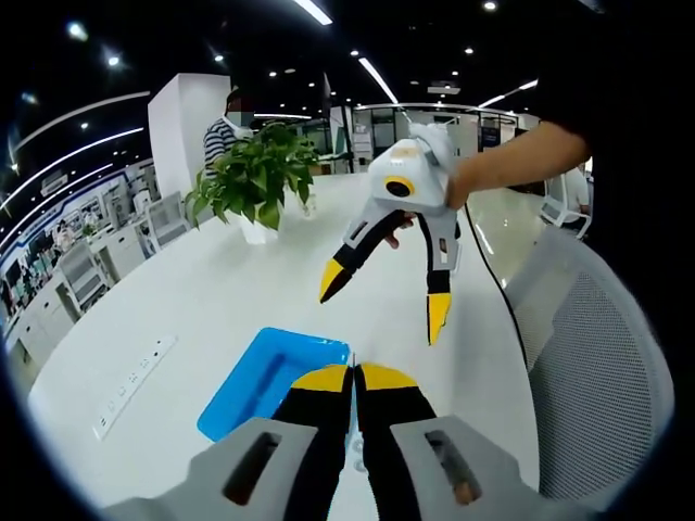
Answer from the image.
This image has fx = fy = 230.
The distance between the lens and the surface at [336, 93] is 4.33 m.
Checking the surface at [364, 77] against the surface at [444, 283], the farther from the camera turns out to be the surface at [364, 77].
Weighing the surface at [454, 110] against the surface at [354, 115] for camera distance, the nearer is the surface at [454, 110].
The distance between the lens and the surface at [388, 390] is 0.08 m.
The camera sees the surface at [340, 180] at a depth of 1.47 m.
